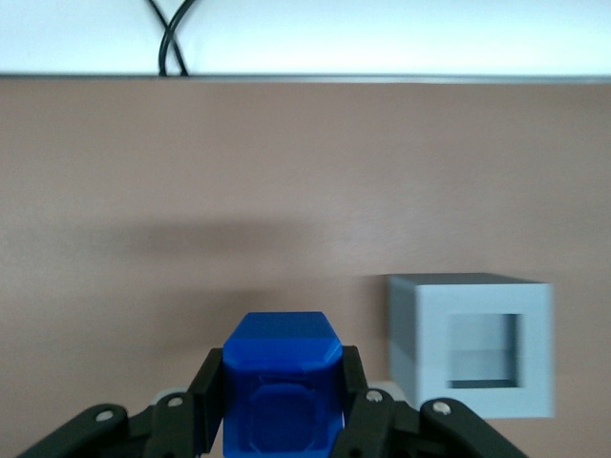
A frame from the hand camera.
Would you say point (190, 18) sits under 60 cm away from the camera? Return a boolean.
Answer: True
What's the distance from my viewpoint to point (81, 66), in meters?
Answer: Close to 0.317 m.
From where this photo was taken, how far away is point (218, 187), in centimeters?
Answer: About 31.7 cm from the camera.
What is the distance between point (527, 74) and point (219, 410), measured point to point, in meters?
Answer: 0.369 m or so.
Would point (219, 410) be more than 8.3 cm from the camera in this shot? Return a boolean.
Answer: True
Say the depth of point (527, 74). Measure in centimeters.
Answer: That's 33.2 cm.
